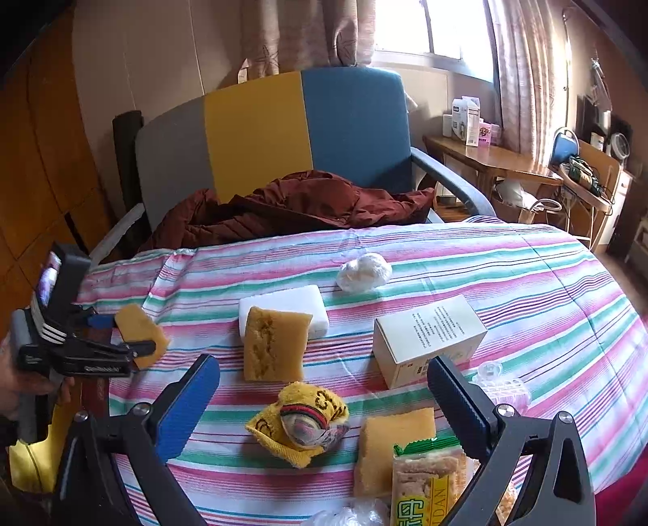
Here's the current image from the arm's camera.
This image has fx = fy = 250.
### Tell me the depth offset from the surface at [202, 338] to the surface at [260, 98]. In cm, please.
I'd say 42.2 cm.

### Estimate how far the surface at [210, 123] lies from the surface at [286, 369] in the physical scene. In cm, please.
Around 93.3 cm.

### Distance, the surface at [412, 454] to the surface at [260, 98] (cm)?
Around 100.5 cm, point to point.

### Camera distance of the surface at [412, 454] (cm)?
The depth is 12.3 cm.

